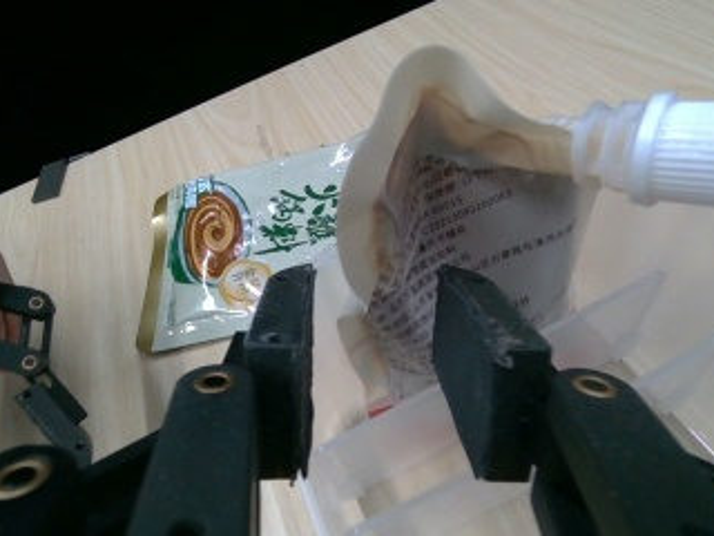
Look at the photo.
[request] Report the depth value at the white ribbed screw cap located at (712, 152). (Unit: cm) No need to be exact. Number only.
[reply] 9
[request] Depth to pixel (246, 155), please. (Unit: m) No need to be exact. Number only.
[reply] 0.34
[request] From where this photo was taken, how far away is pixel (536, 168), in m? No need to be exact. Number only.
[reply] 0.11
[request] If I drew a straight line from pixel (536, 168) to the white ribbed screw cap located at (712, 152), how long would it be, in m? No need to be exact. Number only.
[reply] 0.03
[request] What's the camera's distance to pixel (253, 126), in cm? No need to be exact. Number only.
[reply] 36
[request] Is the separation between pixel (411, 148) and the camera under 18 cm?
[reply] yes
